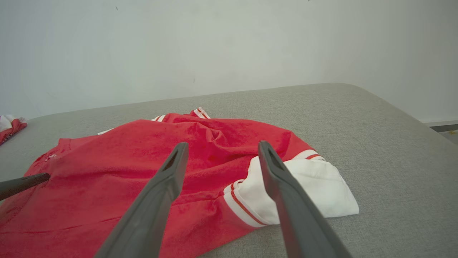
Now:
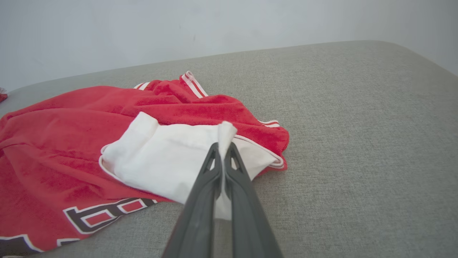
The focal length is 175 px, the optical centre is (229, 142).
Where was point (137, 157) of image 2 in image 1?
hidden
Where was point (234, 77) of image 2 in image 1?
[229, 111]
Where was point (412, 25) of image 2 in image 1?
[368, 69]
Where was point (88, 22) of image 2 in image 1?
[103, 65]
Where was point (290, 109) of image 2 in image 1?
hidden
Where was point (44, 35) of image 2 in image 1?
[61, 73]
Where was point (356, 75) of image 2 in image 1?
[319, 110]
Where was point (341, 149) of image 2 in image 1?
hidden
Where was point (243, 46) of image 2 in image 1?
[234, 86]
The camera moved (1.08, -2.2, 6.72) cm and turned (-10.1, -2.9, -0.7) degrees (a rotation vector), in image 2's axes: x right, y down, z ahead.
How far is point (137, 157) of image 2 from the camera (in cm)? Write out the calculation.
Match in image 1: hidden, so can't triangulate
Depth: about 13.5 cm
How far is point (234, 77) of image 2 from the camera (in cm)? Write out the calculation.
Match in image 1: (229, 111)
Lens distortion: small
With the camera's turn undone = (229, 111) rotated by (10.1, 2.9, 0.7) degrees = (239, 78)
Disparity in x = 239 - 234 = 5 px, too small to triangulate
Depth: about 27.1 cm
